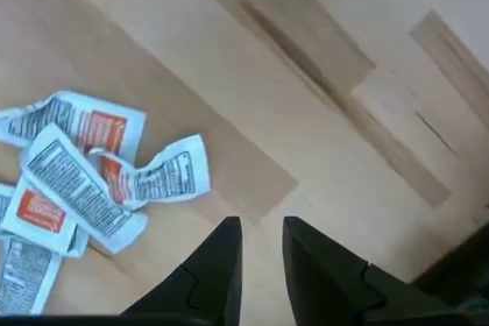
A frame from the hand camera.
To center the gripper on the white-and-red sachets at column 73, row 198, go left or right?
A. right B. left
B.
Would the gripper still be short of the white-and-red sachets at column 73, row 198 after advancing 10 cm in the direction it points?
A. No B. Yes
A.
